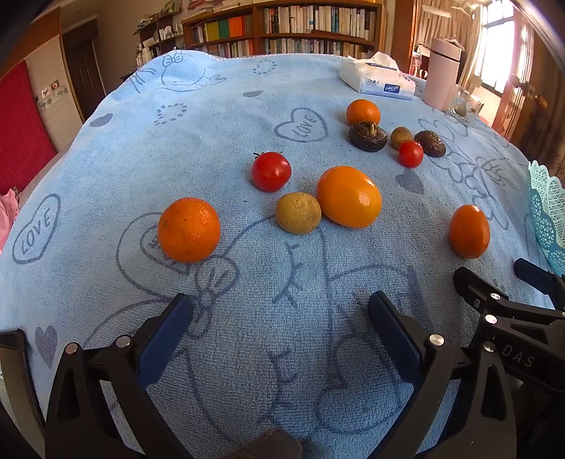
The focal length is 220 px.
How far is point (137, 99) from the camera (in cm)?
22.3
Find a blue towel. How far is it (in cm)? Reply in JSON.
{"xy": [141, 169], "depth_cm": 17.5}
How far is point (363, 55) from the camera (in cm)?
86.0
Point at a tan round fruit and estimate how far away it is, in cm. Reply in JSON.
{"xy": [298, 212], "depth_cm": 12.1}
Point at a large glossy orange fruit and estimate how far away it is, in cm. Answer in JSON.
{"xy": [349, 196], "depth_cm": 12.2}
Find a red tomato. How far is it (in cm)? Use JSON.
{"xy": [271, 171], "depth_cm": 14.4}
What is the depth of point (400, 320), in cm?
7.7
